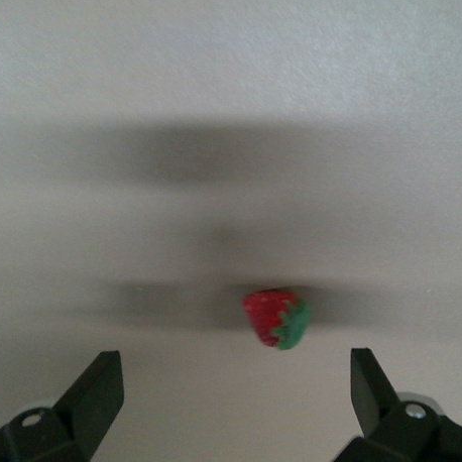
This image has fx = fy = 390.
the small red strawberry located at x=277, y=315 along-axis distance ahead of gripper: 5 centimetres.
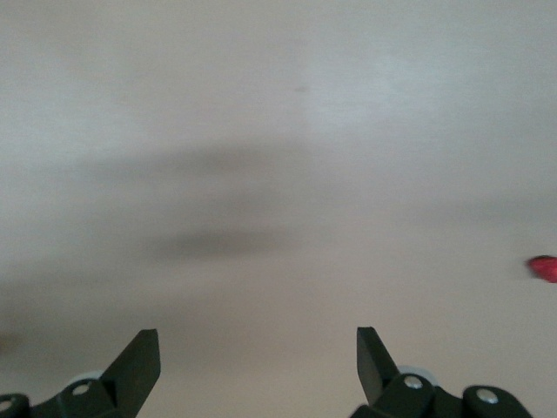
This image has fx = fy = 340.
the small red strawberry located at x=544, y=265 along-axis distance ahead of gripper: 22 centimetres.
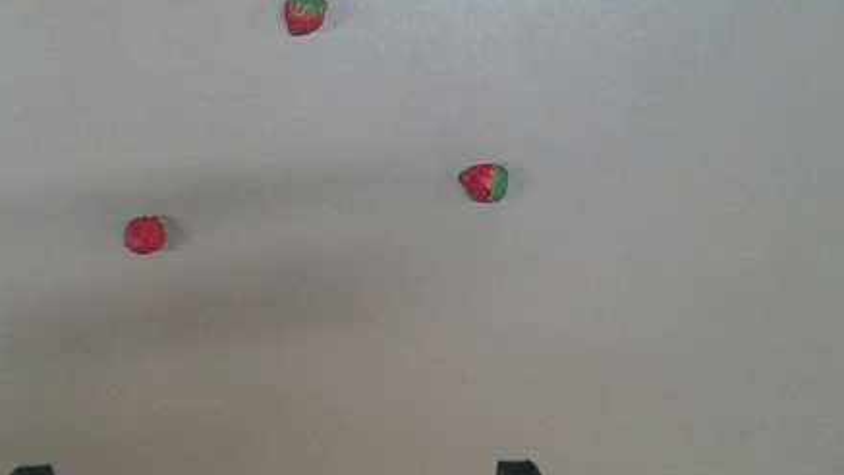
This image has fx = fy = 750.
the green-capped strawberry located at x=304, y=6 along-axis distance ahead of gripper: 42 centimetres.
